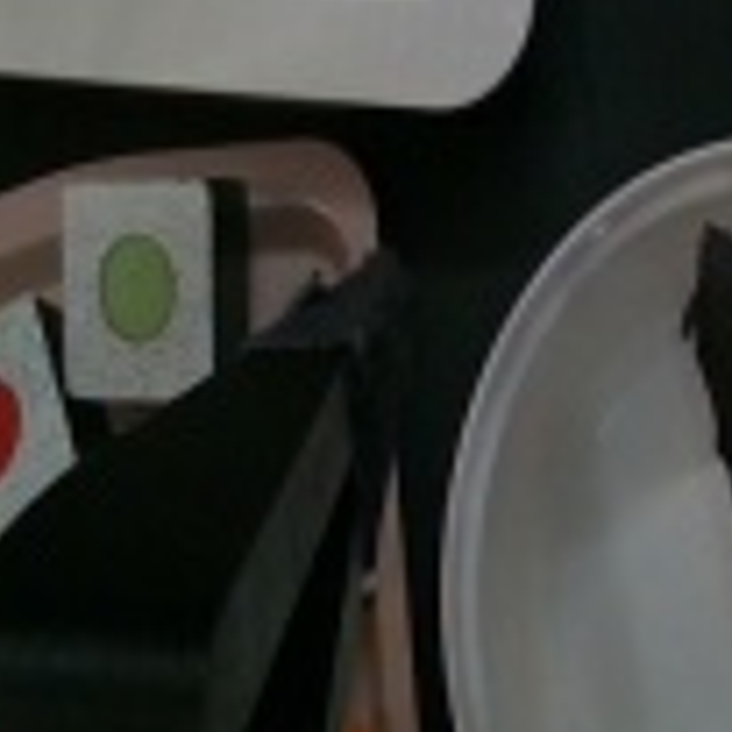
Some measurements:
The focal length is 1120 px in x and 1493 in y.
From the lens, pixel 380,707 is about 26 centimeters away.
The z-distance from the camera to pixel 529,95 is 27 centimeters.
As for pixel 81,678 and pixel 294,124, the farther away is pixel 294,124.
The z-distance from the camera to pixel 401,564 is 26 centimeters.
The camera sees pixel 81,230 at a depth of 28 centimeters.
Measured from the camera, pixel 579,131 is 27 centimeters away.
